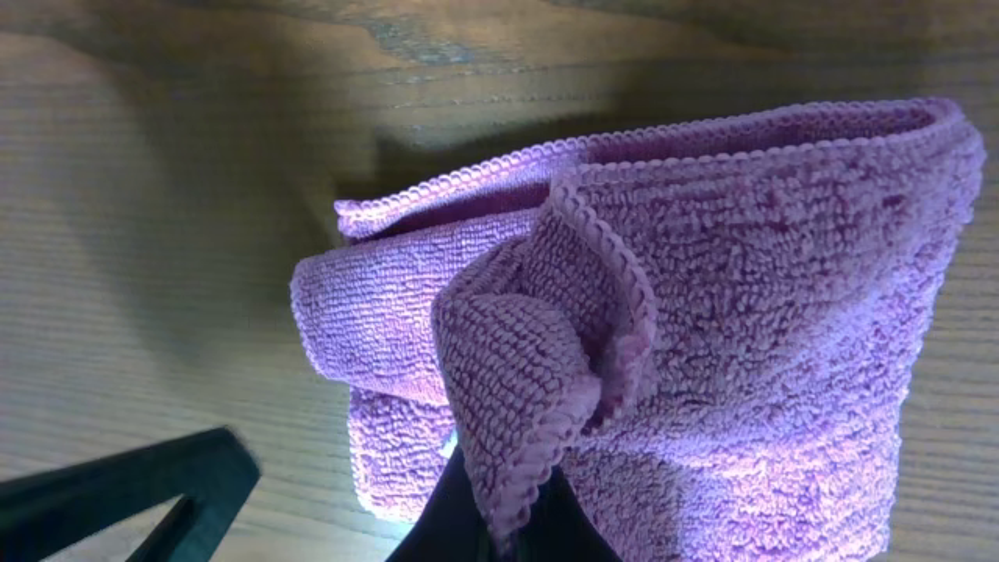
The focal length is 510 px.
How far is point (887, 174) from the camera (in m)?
0.083
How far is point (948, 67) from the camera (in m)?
0.122
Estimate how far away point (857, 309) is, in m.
0.089
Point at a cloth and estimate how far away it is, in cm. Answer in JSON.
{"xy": [675, 322], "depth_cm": 8.7}
